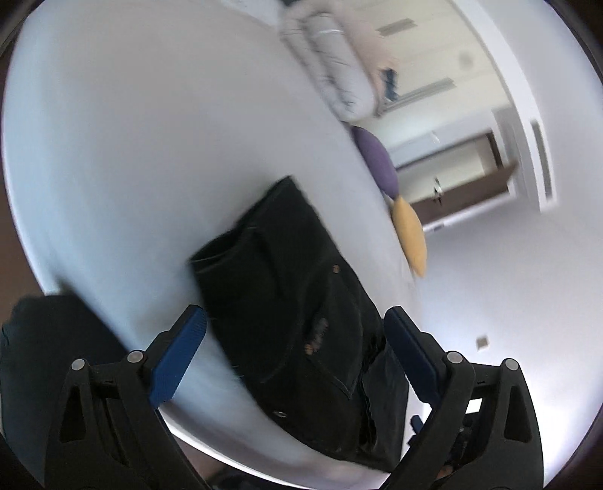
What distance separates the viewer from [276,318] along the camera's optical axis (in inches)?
9.19

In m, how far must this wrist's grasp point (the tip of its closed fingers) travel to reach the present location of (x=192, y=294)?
0.111

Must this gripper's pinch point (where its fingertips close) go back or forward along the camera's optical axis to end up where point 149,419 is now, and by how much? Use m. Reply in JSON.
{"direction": "back", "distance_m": 0.091}

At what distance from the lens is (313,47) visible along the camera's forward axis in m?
0.777

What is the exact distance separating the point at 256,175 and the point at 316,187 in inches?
7.66

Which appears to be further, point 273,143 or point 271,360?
point 273,143

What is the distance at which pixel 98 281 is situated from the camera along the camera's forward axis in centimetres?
12.5

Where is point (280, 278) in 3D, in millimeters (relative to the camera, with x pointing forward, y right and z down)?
(254, -19, 36)

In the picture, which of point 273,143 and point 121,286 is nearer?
point 121,286

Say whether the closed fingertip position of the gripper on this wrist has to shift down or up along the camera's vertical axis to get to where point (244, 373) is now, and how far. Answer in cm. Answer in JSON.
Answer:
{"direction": "down", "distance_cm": 8.9}

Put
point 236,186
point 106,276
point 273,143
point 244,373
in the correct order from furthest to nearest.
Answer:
1. point 273,143
2. point 236,186
3. point 244,373
4. point 106,276

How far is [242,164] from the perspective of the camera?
1.009 ft

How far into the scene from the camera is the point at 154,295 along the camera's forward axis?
16.1 cm

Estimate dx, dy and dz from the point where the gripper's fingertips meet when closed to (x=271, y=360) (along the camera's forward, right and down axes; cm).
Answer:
(8.2, -2.5, 8.0)

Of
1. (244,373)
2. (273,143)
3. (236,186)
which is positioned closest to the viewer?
(244,373)

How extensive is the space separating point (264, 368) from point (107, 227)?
0.192m

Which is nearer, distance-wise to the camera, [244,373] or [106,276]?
[106,276]

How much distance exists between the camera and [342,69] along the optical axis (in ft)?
2.634

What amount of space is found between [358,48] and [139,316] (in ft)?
3.849

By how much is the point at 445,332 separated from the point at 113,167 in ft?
6.913

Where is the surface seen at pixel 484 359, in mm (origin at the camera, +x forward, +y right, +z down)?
(1110, 1319, 806)

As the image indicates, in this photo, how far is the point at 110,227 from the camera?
144 mm

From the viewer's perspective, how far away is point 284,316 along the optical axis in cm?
23.9

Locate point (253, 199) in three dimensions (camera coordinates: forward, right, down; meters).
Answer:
(0.303, -0.058, -0.060)

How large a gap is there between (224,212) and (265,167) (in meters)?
0.134

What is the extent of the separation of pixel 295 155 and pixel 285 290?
0.312 m

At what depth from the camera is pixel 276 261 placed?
25.6 cm
